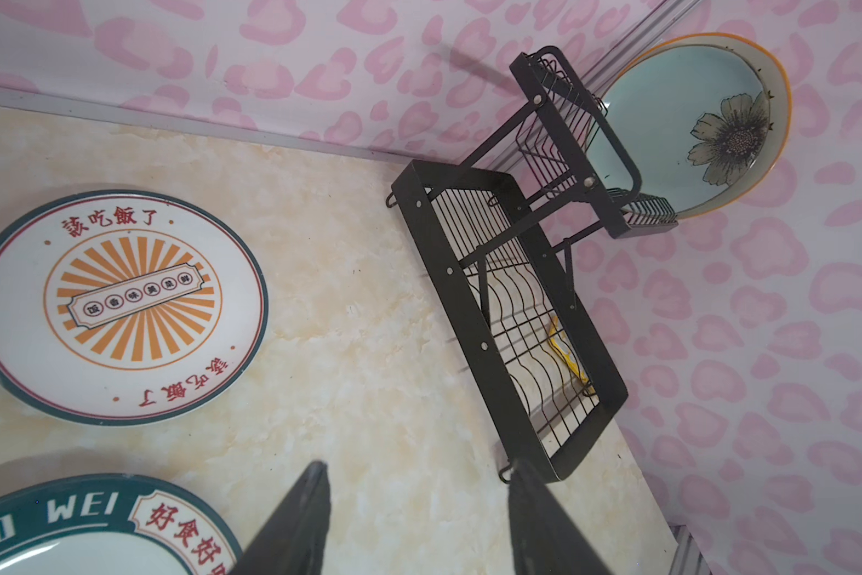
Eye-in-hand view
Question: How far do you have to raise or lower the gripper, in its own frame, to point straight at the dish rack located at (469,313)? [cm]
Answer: Down: 15.5 cm

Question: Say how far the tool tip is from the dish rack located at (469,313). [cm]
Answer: Approximately 35.8 cm

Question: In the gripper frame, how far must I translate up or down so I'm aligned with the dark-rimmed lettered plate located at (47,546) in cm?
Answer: Down: 13.3 cm

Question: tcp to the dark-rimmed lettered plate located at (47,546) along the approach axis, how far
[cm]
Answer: Approximately 6.0 cm

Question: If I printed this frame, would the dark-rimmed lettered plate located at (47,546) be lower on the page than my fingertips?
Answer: Yes

